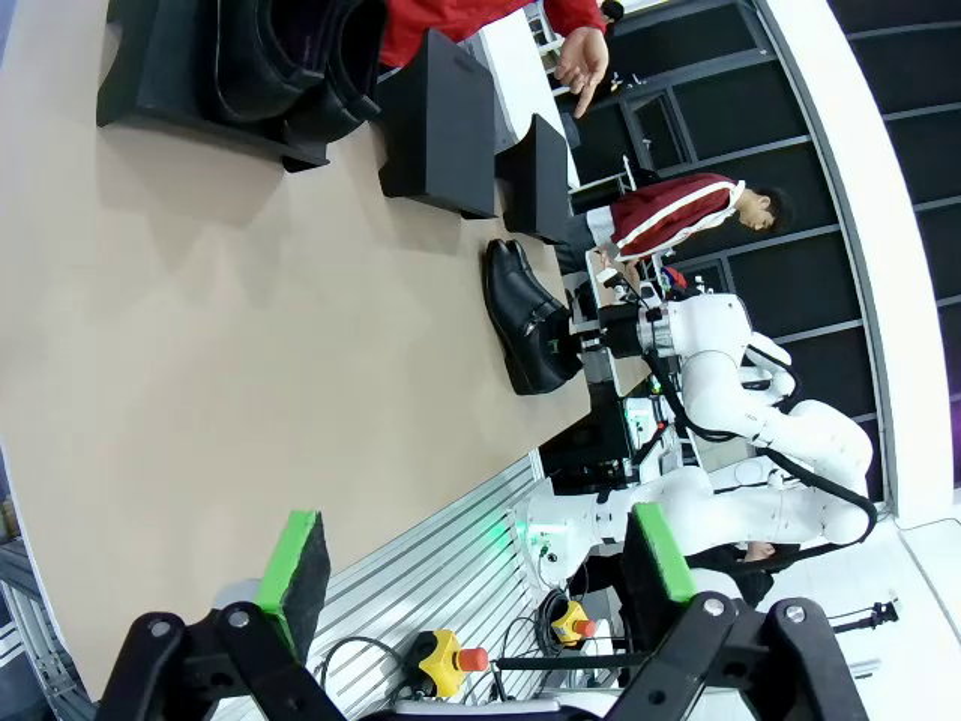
1. Please tell me how long the shoes is. [inches] Leave out the unit.
10.5
